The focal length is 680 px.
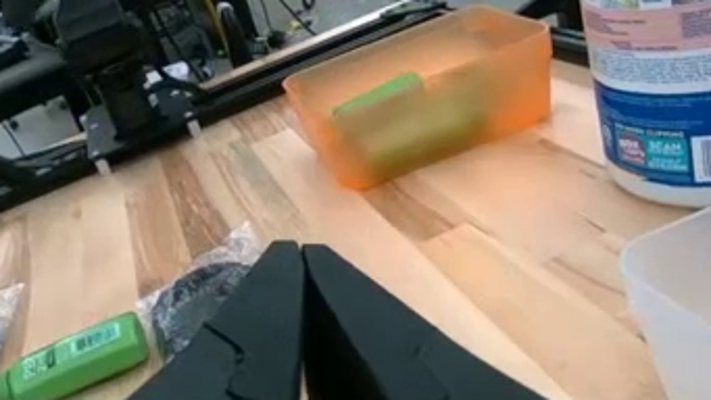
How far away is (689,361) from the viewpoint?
0.260 metres

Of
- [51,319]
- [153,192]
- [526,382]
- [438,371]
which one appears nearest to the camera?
[438,371]

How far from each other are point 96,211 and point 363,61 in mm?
286

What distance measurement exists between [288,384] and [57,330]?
0.447 m

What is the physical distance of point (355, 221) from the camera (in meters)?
0.476

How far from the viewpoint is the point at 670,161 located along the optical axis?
38.4 cm

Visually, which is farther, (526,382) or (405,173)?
(405,173)

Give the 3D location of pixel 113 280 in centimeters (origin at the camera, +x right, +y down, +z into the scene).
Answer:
(-18.3, 6.1, 49.5)

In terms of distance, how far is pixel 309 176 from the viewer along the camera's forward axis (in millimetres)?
557

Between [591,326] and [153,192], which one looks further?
[153,192]

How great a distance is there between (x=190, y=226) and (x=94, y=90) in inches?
10.39

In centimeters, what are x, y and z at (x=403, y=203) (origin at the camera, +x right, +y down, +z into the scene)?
(3.1, 0.2, 48.2)

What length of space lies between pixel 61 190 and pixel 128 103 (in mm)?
119

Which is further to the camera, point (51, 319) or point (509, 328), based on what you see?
point (51, 319)

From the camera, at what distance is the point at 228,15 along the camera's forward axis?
5.878ft

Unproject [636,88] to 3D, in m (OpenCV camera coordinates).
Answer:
(0.141, -0.058, 0.372)

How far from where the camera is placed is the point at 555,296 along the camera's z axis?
36.5 centimetres

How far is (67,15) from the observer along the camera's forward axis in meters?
0.629

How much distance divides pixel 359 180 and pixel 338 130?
4.6cm

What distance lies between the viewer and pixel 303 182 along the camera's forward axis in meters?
0.553

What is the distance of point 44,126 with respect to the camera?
109.0 cm

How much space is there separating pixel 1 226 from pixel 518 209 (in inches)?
19.99

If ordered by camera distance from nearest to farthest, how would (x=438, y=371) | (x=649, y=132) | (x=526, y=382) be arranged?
(x=438, y=371)
(x=526, y=382)
(x=649, y=132)
